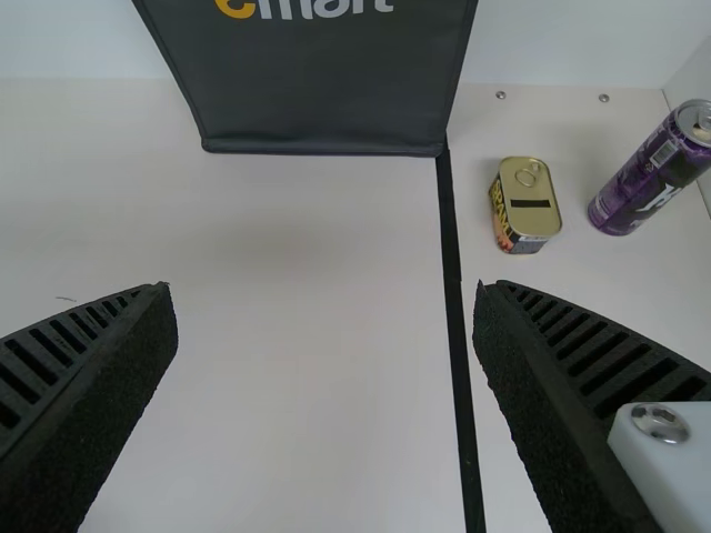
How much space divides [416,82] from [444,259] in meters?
0.190

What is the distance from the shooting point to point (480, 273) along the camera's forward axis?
481 millimetres

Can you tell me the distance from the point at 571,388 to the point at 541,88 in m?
0.632

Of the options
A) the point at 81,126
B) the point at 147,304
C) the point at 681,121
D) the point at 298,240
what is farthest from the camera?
the point at 81,126

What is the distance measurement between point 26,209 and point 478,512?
1.924ft

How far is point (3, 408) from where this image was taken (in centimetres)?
6.9

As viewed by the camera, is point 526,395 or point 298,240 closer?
point 526,395

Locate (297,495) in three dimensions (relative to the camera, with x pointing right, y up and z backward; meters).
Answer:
(-0.053, -0.205, -0.386)

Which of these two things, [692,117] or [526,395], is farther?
[692,117]

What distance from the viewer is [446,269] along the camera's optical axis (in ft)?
1.581

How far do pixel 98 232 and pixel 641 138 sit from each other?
68.6cm

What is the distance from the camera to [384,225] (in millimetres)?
505

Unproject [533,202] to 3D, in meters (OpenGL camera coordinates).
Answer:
(0.190, 0.068, -0.465)

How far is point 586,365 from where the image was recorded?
81 millimetres

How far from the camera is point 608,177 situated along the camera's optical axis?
0.538 meters

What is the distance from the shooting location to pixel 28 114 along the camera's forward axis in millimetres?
570

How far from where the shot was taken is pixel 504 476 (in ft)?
1.292

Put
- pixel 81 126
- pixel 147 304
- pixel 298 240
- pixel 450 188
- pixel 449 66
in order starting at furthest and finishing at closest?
pixel 81 126 > pixel 450 188 > pixel 298 240 > pixel 449 66 > pixel 147 304

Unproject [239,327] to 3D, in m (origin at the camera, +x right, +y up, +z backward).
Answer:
(-0.121, -0.063, -0.451)

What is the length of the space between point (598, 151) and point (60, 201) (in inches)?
26.26

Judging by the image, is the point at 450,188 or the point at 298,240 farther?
the point at 450,188

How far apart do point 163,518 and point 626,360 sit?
1.381 feet

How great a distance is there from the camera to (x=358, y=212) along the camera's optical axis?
51.2cm
